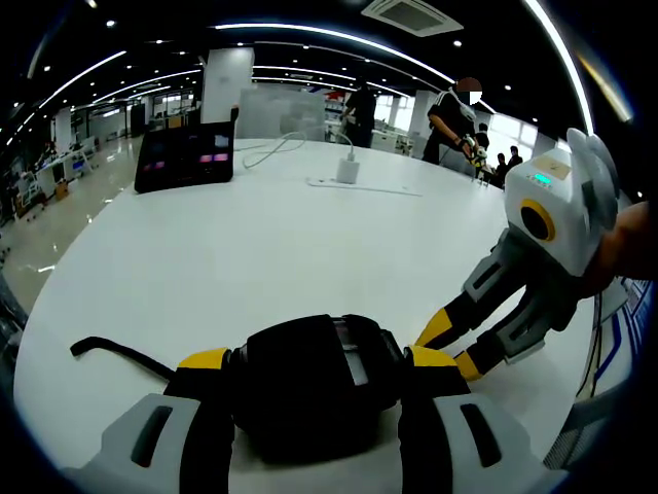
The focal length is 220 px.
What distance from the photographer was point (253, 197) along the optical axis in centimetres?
36.1

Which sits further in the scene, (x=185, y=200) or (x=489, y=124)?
(x=489, y=124)

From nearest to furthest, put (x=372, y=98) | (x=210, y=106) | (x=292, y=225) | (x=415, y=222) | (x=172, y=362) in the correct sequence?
(x=172, y=362), (x=292, y=225), (x=415, y=222), (x=372, y=98), (x=210, y=106)

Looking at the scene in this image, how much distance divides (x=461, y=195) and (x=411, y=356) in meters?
0.780

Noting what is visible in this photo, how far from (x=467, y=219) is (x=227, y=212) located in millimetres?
532

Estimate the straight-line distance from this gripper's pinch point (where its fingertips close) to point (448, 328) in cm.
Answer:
8.9

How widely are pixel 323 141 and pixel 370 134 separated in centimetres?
197.0

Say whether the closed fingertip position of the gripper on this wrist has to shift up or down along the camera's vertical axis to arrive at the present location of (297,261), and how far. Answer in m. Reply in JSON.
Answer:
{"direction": "up", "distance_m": 0.046}

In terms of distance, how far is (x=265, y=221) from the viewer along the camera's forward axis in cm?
30.0

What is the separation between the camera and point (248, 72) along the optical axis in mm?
3015

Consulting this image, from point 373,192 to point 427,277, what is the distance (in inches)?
10.69

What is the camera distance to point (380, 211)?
0.388 m

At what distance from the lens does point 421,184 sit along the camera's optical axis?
62.6cm

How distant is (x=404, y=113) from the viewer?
5.003 m

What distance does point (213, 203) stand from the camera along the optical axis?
0.325 m

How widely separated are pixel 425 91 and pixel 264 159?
6411mm

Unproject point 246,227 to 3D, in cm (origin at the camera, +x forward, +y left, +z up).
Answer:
(27.9, 10.4, 3.1)

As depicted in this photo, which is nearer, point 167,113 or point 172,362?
point 172,362

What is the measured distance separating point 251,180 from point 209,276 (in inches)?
11.28

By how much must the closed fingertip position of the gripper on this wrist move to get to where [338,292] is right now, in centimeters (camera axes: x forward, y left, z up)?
(9.8, -1.1, 1.7)

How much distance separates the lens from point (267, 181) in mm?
432

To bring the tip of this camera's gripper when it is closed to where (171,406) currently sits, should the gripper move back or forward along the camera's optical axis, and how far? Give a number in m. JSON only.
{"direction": "back", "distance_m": 0.069}

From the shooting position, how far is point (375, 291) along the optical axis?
0.222 meters

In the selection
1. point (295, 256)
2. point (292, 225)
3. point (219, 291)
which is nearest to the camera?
point (219, 291)

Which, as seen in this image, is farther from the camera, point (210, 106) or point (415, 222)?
point (210, 106)

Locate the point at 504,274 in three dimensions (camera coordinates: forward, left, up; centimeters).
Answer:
(11.4, -12.7, -1.6)

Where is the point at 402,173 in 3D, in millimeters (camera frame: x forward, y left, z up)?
(699, -278, 273)
